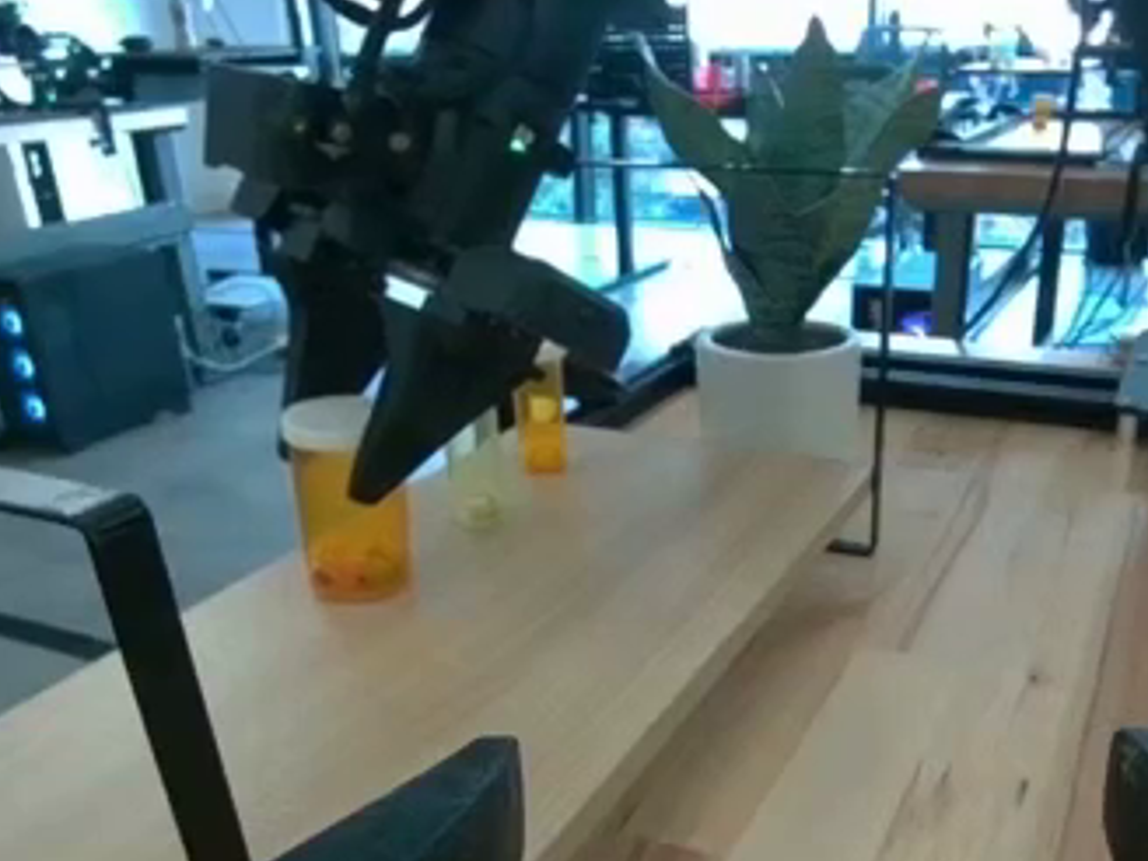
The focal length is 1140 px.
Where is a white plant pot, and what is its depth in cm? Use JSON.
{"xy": [782, 400], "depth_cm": 62.1}
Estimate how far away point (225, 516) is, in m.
2.711
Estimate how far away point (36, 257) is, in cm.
307.9
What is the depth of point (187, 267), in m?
3.461
